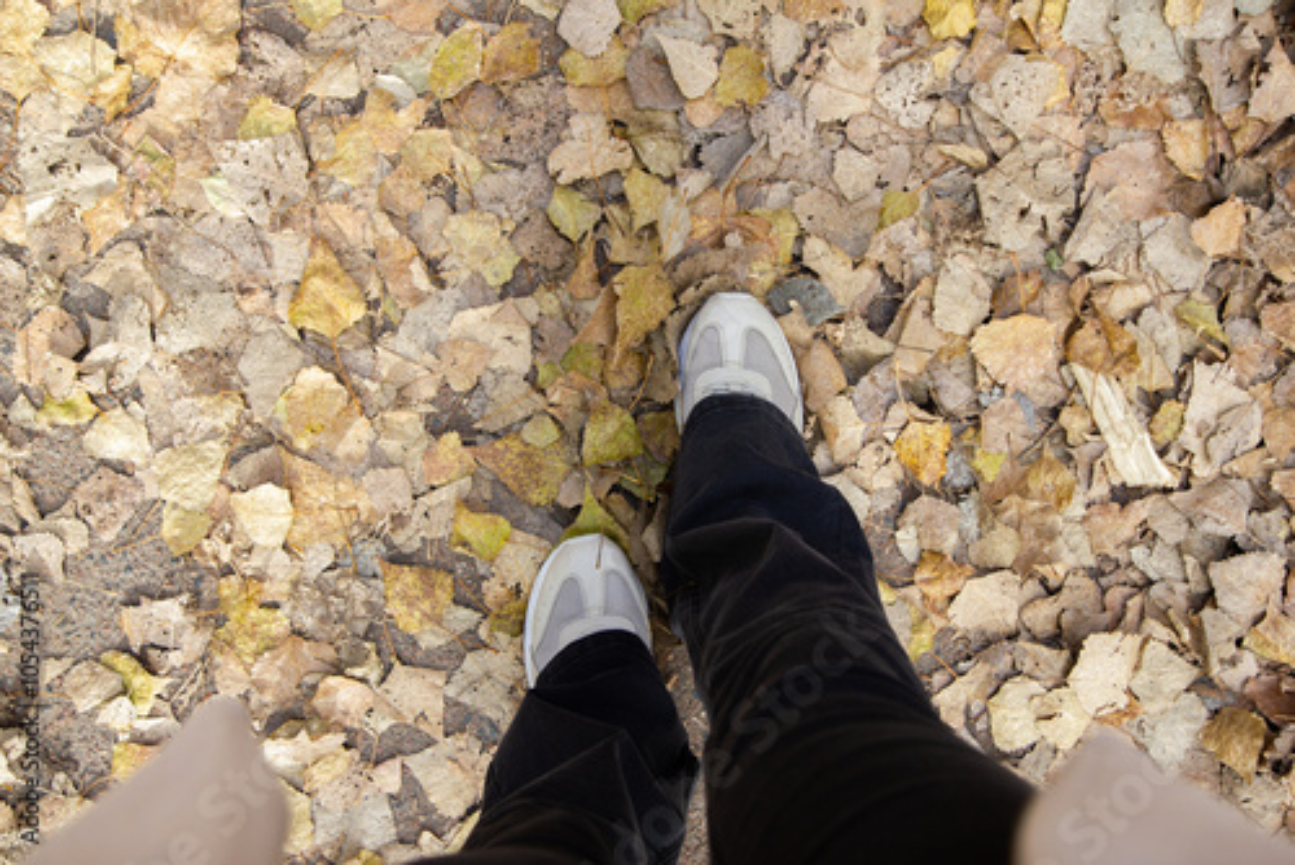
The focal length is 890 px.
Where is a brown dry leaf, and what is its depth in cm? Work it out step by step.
Pixel: (325, 296)
Edges: (319, 239), (330, 337)
Apparent size = √((330 − 319)² + (337 − 239)²) = 99 px
Physical size ≈ 7.6 cm
Distance = focal length × physical size ÷ apparent size = 890 × 7.6 ÷ 99 = 68.3 cm
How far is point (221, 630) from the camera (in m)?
0.68
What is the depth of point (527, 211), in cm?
69.4
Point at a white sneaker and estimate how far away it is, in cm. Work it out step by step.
Pixel: (581, 599)
Edges: (524, 653), (628, 560)
Apparent size = √((628 − 524)² + (653 − 560)²) = 140 px
Physical size ≈ 10.8 cm
Distance = focal length × physical size ÷ apparent size = 890 × 10.8 ÷ 140 = 68.7 cm
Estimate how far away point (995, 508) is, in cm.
69.5
